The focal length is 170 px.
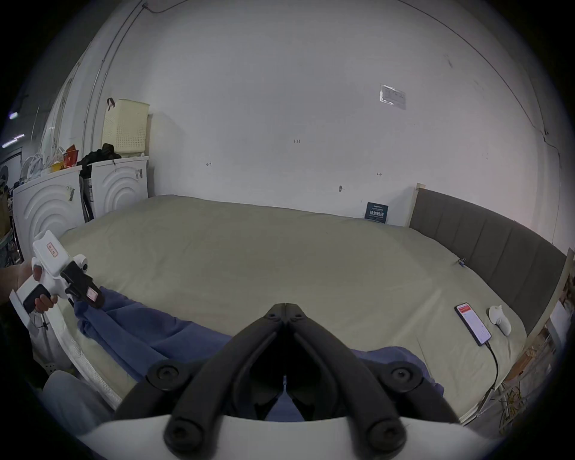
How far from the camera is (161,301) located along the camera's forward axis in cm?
26.6

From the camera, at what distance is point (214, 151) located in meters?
1.089

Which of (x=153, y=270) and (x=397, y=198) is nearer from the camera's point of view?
(x=153, y=270)

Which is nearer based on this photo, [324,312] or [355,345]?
[355,345]

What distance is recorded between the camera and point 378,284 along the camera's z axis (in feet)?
1.363

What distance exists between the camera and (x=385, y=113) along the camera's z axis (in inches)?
34.87

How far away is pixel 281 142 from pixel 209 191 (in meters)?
0.651

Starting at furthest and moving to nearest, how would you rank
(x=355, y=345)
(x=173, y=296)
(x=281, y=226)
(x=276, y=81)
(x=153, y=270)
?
(x=276, y=81) → (x=281, y=226) → (x=153, y=270) → (x=173, y=296) → (x=355, y=345)

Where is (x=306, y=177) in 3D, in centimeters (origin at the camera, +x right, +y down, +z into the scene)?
(12.6, -35.8, 110.5)

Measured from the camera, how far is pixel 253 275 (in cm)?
40.8

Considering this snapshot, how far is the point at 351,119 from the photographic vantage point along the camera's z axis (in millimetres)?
940

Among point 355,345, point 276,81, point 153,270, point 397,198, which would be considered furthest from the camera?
point 397,198

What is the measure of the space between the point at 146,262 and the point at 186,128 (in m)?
1.192

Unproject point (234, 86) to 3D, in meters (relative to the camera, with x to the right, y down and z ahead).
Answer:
(-0.385, -1.045, 0.907)

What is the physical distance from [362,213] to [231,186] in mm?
967

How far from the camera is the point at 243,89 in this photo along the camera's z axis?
3.002 feet

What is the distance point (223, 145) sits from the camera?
42.17 inches

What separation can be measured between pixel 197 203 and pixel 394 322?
3.817 feet

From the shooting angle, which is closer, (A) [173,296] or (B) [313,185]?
(A) [173,296]

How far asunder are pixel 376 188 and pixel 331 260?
0.839 meters

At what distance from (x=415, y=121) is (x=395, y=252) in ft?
3.553

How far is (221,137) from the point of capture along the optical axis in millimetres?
1050

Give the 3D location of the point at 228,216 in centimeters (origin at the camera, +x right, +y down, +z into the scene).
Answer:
(-30.5, -7.3, 83.5)
